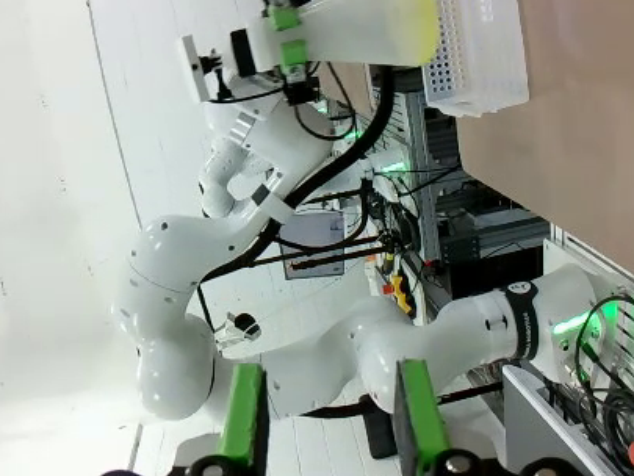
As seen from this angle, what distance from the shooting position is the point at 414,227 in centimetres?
198.9

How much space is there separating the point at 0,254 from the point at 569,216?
4.46 meters

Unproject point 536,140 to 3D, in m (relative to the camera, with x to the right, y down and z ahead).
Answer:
(0.278, -0.124, 0.676)

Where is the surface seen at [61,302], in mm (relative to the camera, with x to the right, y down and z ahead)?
(-2074, 525, 4271)

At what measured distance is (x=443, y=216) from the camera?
85.14 inches

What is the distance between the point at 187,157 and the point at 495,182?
145.15 inches

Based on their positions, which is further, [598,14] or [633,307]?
[633,307]

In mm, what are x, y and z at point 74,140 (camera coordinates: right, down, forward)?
(-1848, -751, 4012)

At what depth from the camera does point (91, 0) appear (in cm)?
379.2

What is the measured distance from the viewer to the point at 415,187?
183.0 cm

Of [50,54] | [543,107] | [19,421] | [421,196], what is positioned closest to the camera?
[543,107]

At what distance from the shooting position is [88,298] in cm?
431.7

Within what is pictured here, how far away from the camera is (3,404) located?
3687 mm

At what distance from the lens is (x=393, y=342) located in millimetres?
794

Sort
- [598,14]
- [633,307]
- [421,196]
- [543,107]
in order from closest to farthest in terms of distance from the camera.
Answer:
[598,14] < [543,107] < [633,307] < [421,196]

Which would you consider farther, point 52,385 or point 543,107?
point 52,385

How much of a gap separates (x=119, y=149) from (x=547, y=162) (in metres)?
3.93

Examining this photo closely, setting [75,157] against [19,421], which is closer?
[19,421]

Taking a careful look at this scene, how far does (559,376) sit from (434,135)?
4.468ft

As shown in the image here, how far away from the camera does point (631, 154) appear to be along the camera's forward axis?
48.0 centimetres

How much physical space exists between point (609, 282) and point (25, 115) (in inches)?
165.77

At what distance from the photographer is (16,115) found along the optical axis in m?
3.86

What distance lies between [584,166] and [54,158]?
4177 mm
